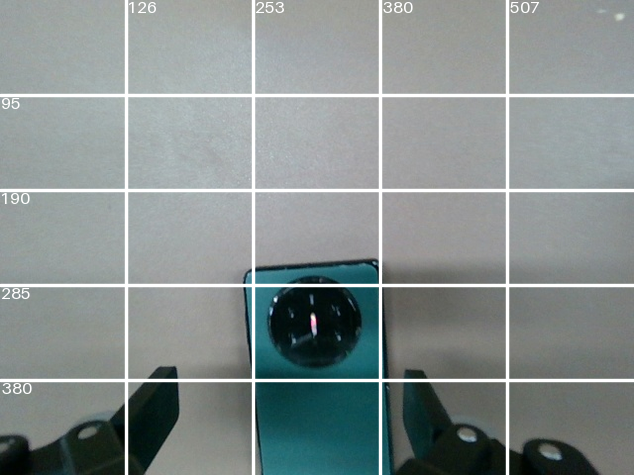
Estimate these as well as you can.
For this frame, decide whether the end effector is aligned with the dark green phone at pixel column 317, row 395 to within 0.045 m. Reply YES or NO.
YES.
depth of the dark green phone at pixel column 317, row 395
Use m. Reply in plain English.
In camera coordinates, the dark green phone at pixel column 317, row 395 has a depth of 0.201 m.
